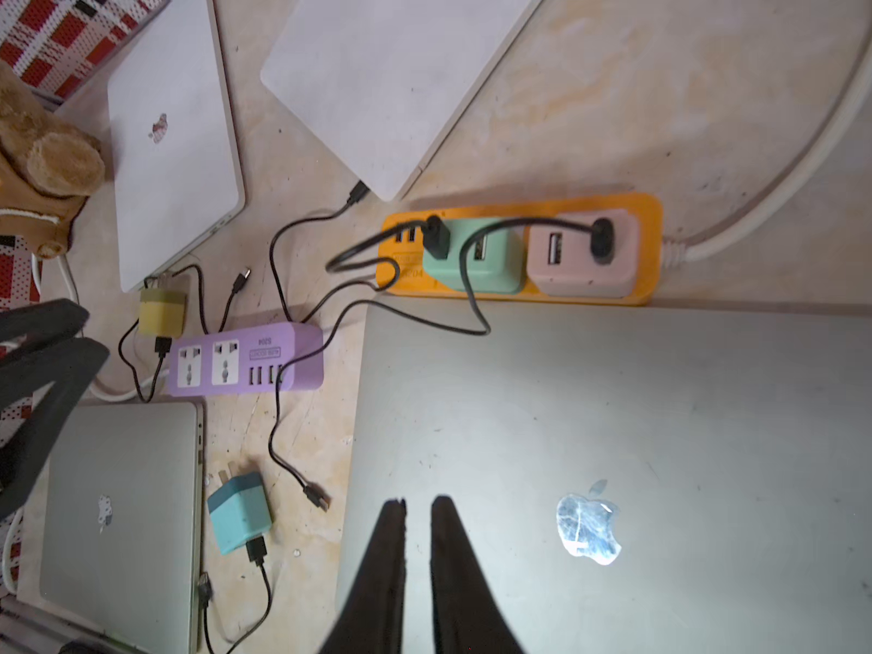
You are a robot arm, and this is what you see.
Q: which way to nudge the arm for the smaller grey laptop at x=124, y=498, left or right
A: left
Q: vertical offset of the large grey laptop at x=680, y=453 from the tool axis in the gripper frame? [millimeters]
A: 42 down
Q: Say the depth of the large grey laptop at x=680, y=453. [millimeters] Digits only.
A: 174
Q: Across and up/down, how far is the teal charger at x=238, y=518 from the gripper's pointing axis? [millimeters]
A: 138 left, 168 down
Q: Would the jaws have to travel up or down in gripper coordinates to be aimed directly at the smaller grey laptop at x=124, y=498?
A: down
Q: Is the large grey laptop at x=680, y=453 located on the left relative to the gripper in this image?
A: No
